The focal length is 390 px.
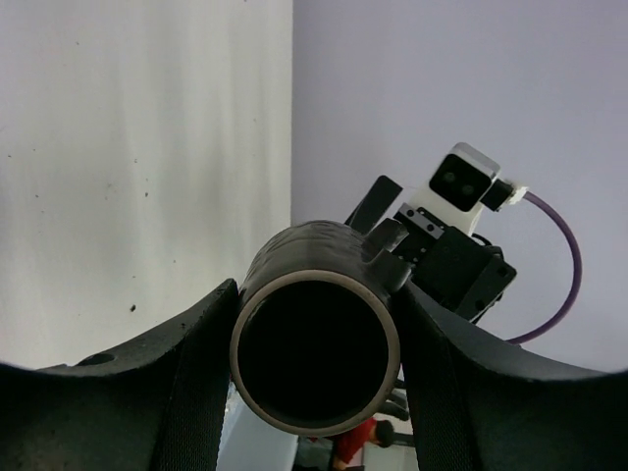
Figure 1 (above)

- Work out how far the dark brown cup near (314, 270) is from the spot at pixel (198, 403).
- 4.7 cm.
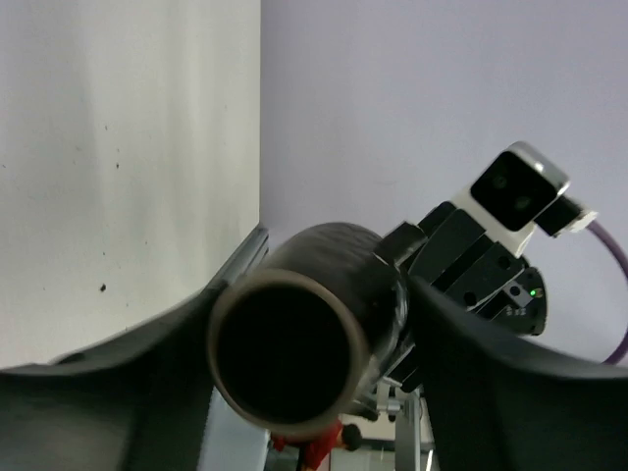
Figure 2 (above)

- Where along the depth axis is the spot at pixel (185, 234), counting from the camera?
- 37.3 cm.
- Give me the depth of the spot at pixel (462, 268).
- 21.7 cm.
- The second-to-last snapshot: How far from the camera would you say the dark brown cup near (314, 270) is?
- 11.4 cm.
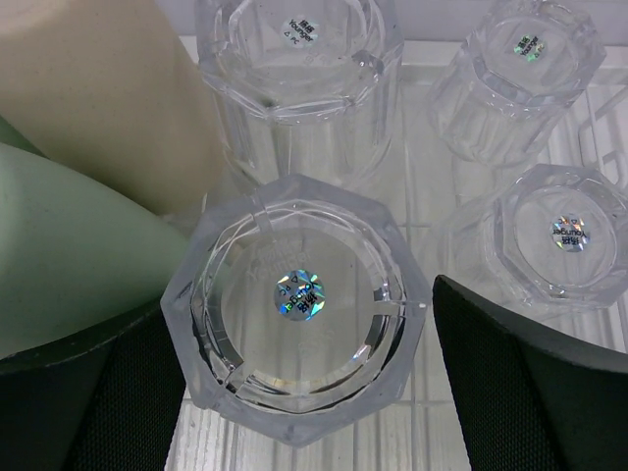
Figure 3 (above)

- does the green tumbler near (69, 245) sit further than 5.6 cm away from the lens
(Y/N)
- Y.
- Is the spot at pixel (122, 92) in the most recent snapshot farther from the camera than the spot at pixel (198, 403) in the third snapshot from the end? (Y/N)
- Y.
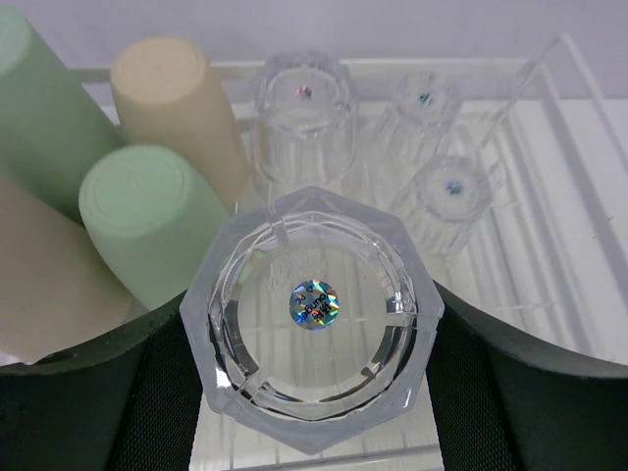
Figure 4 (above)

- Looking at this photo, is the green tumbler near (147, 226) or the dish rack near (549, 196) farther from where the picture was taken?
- The dish rack.
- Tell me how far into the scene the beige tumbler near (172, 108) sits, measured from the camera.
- 20.7 cm.
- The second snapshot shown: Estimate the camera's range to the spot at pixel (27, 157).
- 17.8 cm.
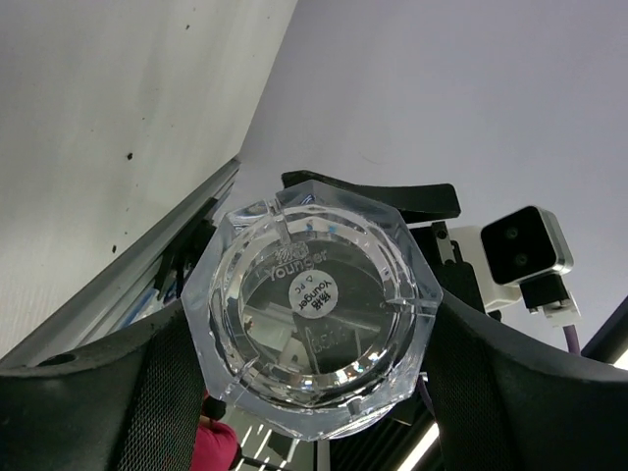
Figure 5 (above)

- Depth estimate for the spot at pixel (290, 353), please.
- 10.5 cm.
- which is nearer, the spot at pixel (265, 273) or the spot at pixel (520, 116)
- The spot at pixel (265, 273).
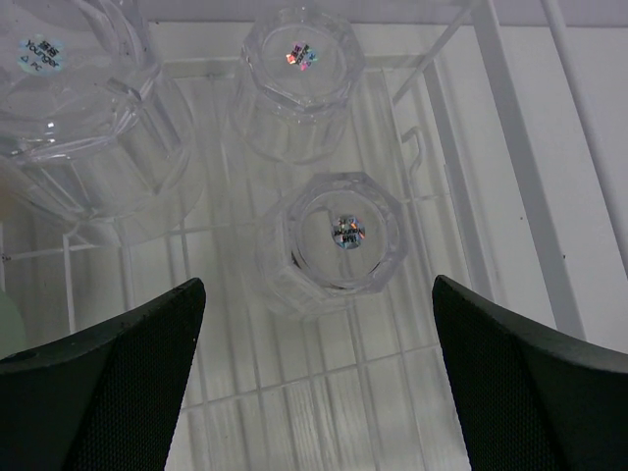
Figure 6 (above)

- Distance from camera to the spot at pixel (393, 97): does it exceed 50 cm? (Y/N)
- N.
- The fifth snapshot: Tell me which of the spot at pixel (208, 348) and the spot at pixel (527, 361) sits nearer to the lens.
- The spot at pixel (527, 361).
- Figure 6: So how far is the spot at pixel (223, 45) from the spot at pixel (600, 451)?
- 28.7 cm.
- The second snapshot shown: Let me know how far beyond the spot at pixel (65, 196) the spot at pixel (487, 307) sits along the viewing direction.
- 3.7 cm.
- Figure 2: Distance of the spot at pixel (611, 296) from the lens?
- 79.0 cm.
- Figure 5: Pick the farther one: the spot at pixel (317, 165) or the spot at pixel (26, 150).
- The spot at pixel (317, 165).
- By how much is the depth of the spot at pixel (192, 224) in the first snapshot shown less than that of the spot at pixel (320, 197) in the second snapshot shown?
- 43.8 cm.
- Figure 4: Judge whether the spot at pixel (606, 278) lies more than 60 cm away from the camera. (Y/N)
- N.
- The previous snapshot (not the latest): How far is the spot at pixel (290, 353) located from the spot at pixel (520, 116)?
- 78.4 cm.
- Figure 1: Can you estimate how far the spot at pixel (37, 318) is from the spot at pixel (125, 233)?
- 7.7 cm.
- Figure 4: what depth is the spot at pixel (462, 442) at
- 9.8 cm.
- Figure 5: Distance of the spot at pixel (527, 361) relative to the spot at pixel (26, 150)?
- 15.3 cm.
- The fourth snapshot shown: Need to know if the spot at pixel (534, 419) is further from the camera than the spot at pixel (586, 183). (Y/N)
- N.
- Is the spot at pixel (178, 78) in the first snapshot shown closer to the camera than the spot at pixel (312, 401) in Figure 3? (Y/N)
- N.
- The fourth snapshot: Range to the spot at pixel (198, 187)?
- 18.7 cm.
